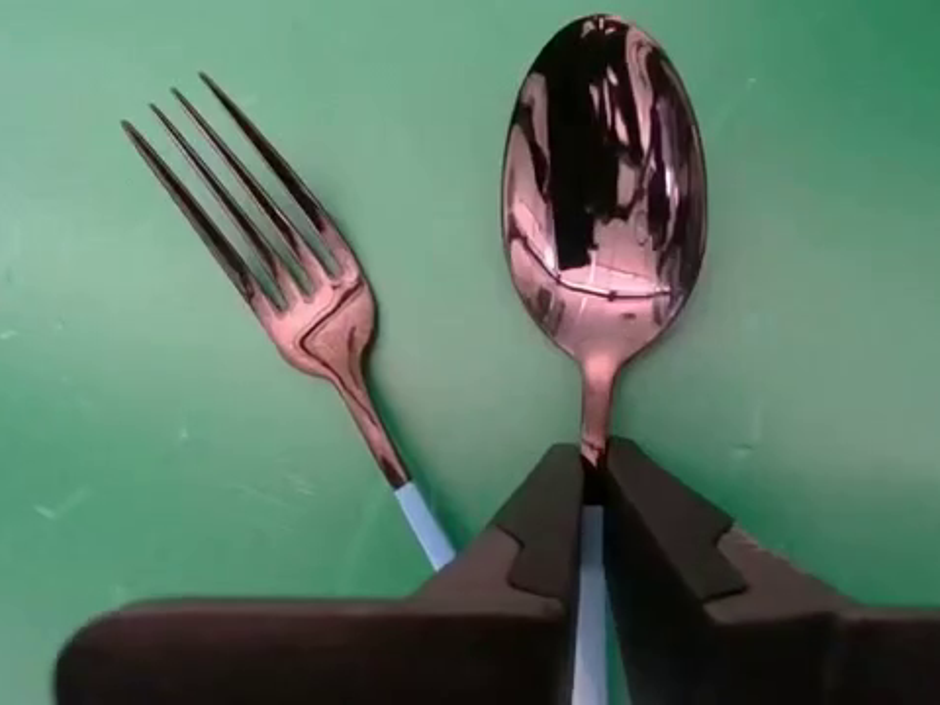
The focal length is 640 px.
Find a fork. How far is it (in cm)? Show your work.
Pixel: (316, 314)
Edge pixels: (277, 348), (369, 282)
Apparent size = sqrt((369 - 277)**2 + (348 - 282)**2) = 113 px
True size ~ 1.9 cm
Depth = focal length * true size / apparent size = 640 * 1.9 / 113 = 10.8 cm
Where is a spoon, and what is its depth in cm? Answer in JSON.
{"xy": [602, 185], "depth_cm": 9.2}
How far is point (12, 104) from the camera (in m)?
0.114
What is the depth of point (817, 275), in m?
0.096
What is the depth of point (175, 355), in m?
0.107
